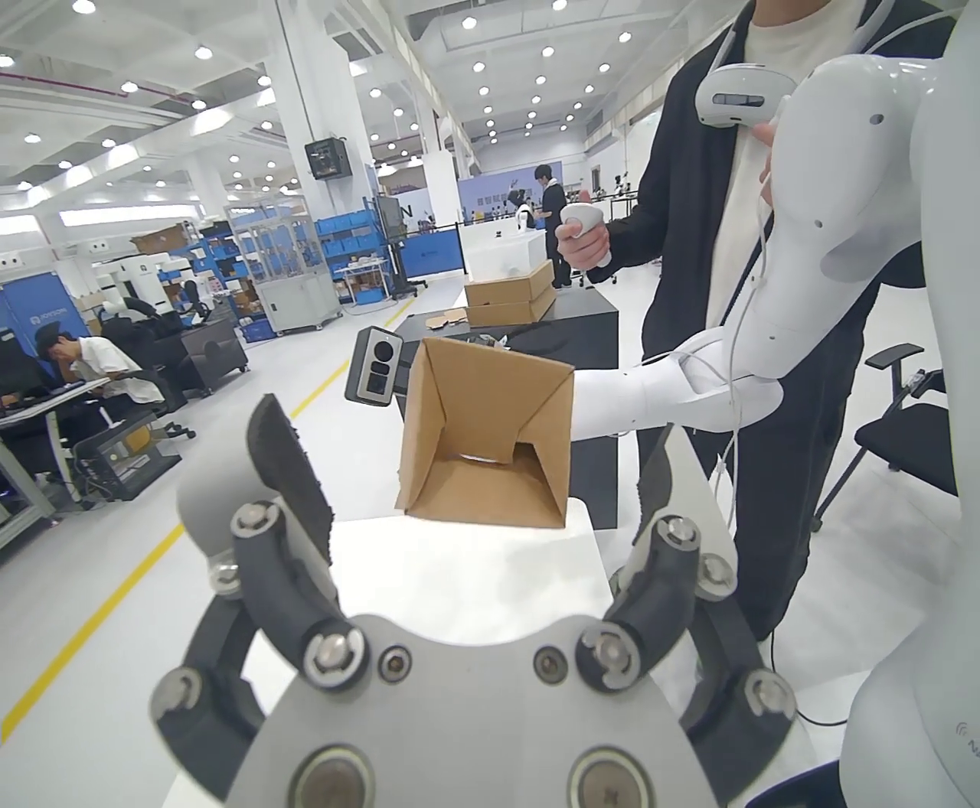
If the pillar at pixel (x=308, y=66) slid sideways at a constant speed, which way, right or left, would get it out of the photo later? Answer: right
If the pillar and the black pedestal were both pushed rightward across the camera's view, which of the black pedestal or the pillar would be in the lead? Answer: the black pedestal
